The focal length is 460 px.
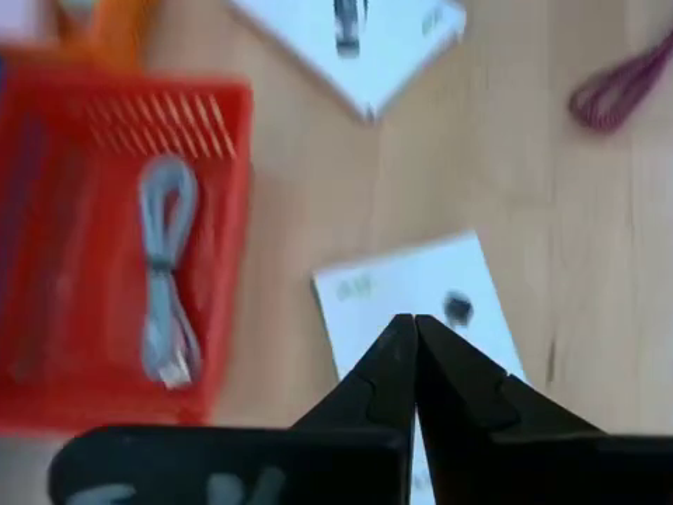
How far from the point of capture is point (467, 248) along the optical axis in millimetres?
213

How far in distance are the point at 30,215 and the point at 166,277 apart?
0.224 ft

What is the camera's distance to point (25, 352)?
208 millimetres

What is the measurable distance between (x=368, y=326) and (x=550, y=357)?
9.1 cm

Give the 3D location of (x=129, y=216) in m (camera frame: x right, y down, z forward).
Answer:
(-0.104, -0.018, 0.235)

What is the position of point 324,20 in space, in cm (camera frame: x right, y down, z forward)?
(-0.6, -12.9, 25.3)

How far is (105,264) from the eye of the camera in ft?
0.751

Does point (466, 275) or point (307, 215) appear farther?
point (307, 215)

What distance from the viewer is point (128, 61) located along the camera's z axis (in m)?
0.241

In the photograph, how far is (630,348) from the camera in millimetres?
213

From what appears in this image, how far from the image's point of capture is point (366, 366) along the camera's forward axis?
3.01 inches

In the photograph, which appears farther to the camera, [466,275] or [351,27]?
[351,27]

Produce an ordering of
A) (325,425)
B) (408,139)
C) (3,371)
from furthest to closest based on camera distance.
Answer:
1. (408,139)
2. (3,371)
3. (325,425)

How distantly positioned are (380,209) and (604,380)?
0.449ft

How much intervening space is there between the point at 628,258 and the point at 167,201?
23.7cm

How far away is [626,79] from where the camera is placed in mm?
250

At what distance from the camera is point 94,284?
226mm
